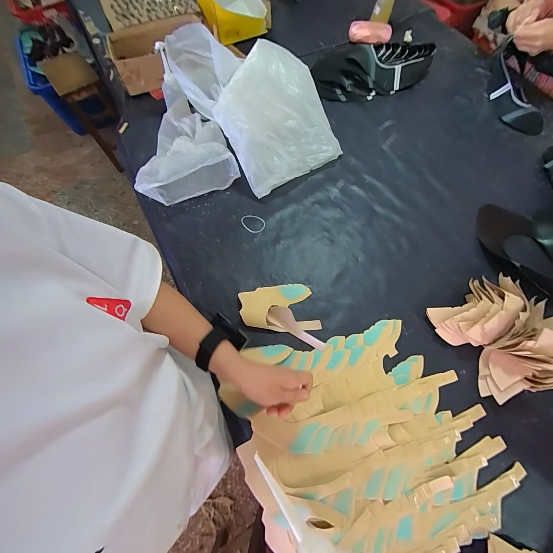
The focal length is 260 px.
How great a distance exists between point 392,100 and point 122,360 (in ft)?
3.233

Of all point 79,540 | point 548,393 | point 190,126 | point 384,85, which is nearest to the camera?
point 79,540

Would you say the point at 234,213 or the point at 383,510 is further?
the point at 234,213

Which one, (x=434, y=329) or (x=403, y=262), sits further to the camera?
(x=403, y=262)

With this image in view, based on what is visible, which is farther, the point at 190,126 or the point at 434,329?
the point at 190,126

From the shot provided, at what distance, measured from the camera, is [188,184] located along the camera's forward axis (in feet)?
2.236

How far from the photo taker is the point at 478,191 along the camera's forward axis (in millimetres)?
670

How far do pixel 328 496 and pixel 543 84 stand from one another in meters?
1.299

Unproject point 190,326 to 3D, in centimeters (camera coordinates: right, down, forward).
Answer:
(-12.4, 7.1, 36.9)

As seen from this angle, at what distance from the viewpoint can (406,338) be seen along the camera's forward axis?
0.523 metres

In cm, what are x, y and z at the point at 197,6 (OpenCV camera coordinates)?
(-29.7, -100.9, 96.1)

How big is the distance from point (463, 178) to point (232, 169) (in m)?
0.618

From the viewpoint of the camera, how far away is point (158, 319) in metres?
0.356

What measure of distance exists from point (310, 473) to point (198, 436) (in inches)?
7.97

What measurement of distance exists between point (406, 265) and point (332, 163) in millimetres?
331

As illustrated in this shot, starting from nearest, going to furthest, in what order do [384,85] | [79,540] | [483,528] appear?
[79,540] < [483,528] < [384,85]

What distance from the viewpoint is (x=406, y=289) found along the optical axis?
56.5 centimetres

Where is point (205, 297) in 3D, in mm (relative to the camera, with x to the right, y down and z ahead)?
(-155, 46, 566)

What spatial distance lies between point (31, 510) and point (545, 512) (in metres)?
0.684

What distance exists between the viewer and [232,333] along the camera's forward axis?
39.6 cm

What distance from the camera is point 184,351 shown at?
37.2 cm

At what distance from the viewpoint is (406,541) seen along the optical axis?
1.309 ft

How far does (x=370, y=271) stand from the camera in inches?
23.02
